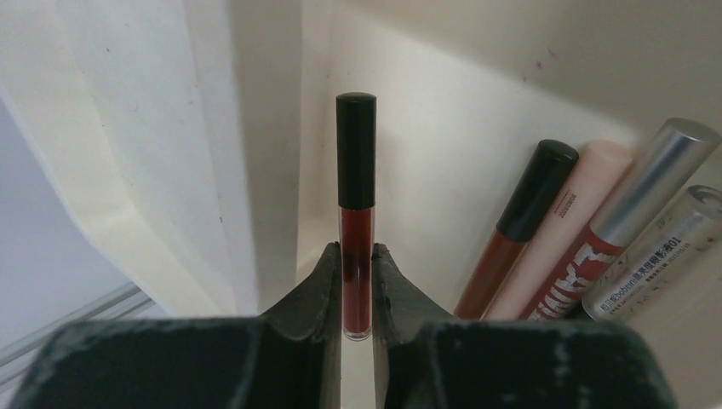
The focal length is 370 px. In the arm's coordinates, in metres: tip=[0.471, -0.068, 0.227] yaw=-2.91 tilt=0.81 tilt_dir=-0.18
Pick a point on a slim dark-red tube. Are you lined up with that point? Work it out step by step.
Slim dark-red tube: at (357, 219)
Going straight down, the gripper lands at: (427, 202)
Gap right in the picture: about 0.006 m, after correcting for the viewing angle (in raw pixels, the point is left of the landing spot)
Gap up in the picture: about 0.022 m, after correcting for the viewing angle (in raw pixels, the point is below the landing spot)
Picture right, in the arm's axes = (cos(yaw), sin(yaw)) = (cos(-2.91), sin(-2.91)) = (-0.973, -0.230)
Picture up, in the arm's axes = (-sin(yaw), cos(yaw)) = (0.230, -0.973)
Move = gap right * picture right + gap up * picture up = 0.006 * (-0.973, -0.230) + 0.022 * (0.230, -0.973) = (-0.001, -0.023) m
Goal = tip + move = (0.471, -0.068) + (-0.001, -0.023) = (0.470, -0.091) m
Length of the move = sqrt((-0.001)^2 + (-0.023)^2) = 0.023 m
Lined up (within 0.02 m)? 0.023 >= 0.02, so no
